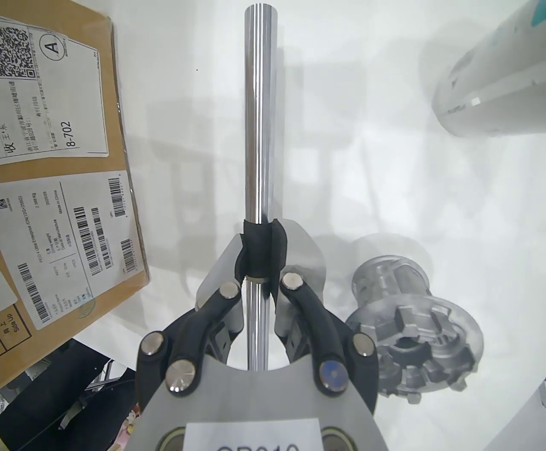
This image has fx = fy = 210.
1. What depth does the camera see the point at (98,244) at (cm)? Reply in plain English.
The distance between the lens and the point at (98,244) is 16.5 centimeters.
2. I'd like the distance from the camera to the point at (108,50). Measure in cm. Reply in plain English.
The depth of the point at (108,50) is 14.3 centimeters.
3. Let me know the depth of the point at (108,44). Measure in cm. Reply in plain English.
The depth of the point at (108,44) is 14.2 centimeters.
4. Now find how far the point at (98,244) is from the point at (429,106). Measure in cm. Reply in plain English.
Going straight from the point at (429,106) to the point at (98,244) covers 24.0 centimeters.
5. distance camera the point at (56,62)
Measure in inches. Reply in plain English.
The point at (56,62) is at a depth of 4.5 inches.
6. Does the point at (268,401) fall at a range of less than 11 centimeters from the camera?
Yes
